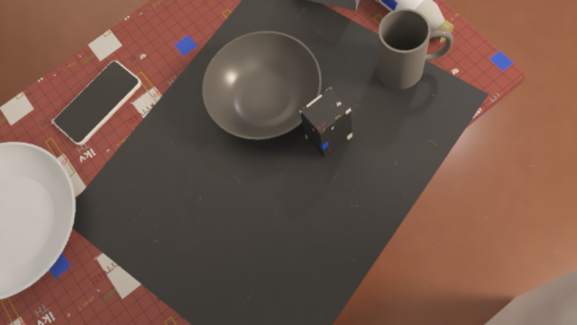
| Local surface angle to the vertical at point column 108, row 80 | 90 deg |
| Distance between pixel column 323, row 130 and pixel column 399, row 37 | 211 millimeters |
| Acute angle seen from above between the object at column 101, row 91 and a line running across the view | 49 deg |
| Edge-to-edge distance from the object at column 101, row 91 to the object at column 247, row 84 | 126 millimeters |
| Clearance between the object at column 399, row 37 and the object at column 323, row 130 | 92 millimeters |
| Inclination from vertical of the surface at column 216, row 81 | 36 deg |
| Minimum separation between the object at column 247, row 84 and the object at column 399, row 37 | 85 millimeters |
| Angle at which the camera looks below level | 69 deg |
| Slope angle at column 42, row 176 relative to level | 24 deg |
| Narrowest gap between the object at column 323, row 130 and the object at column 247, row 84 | 4 millimeters |
